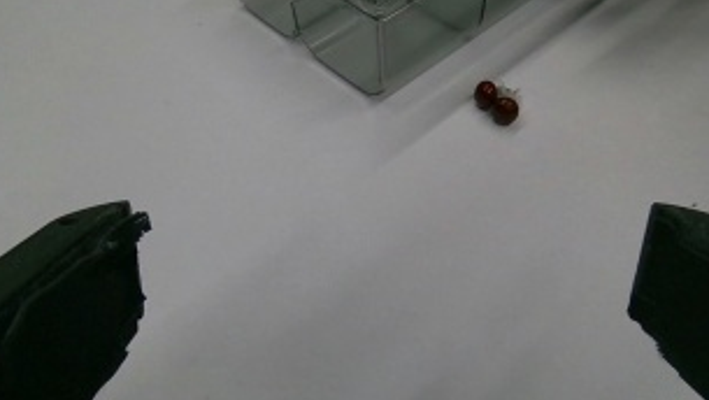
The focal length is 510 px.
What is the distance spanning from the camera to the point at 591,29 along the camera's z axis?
242 millimetres

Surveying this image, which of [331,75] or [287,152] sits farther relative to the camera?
[331,75]

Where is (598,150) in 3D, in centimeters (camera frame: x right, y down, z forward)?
(9.6, -2.0, 19.9)

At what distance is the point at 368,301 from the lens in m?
0.170

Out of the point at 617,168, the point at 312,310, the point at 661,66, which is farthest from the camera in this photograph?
the point at 661,66

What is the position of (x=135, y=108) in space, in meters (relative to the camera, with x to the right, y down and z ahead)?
(-0.103, -0.043, 0.238)

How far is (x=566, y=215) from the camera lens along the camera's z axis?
0.183 m

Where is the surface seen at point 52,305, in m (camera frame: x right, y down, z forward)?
(-0.041, 0.014, 0.067)

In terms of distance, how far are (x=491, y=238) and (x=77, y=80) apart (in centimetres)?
21.6

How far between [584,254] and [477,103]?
0.257 feet

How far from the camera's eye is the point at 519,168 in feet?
0.647

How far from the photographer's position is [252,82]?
0.791ft

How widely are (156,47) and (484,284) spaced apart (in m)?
0.205

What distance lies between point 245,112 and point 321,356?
0.393ft

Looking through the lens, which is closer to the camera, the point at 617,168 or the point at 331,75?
the point at 617,168

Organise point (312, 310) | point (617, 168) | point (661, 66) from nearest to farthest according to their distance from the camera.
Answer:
point (312, 310) → point (617, 168) → point (661, 66)

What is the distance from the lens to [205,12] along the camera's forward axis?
0.279m

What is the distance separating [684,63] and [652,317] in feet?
0.620

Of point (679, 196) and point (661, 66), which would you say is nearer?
point (679, 196)

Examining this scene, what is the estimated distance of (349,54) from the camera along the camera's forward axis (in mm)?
218

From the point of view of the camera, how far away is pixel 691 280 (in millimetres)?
72

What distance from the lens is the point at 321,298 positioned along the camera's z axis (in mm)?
172

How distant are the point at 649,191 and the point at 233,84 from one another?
183 millimetres
